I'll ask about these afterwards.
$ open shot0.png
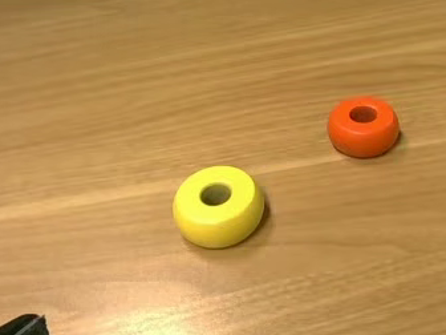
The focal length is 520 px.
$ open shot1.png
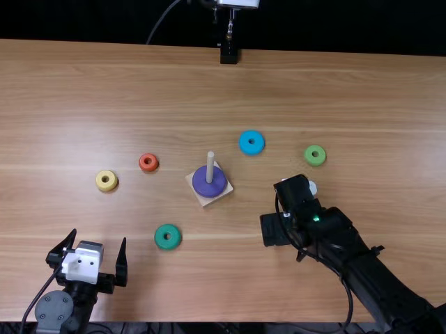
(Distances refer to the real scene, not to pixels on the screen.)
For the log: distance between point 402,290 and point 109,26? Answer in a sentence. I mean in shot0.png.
The vector from point 402,290 to point 109,26 has a length of 0.367m.

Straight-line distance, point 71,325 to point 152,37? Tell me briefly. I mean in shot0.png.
Point 71,325 and point 152,37 sit about 0.279m from each other.

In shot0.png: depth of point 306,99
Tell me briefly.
The picture puts point 306,99 at a depth of 0.363m.

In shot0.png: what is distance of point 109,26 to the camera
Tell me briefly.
The range from the camera to point 109,26 is 0.492m.

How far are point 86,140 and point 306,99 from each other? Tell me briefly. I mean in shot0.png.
Measured in 3D, the distance from point 86,140 to point 306,99 is 0.153m.

